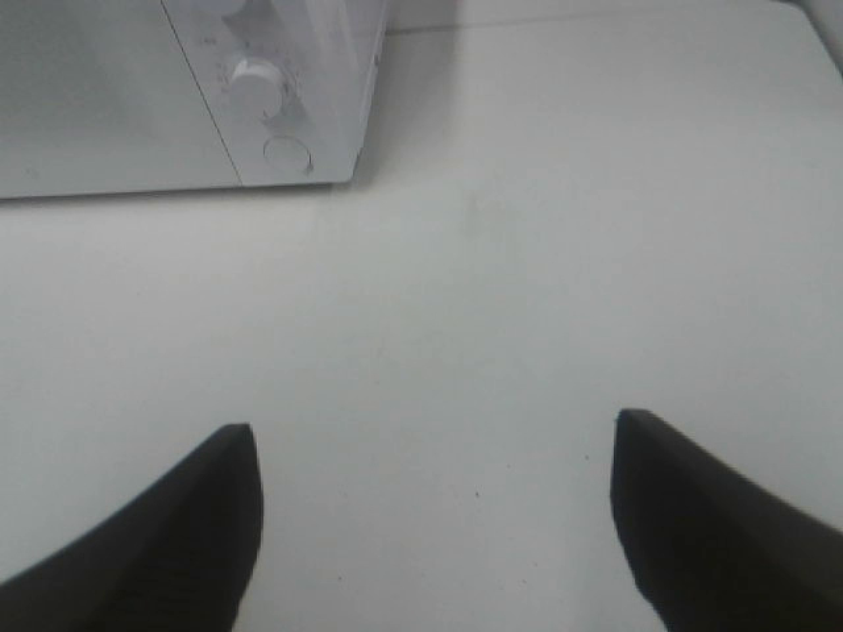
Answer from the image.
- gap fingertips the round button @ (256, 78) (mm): 382
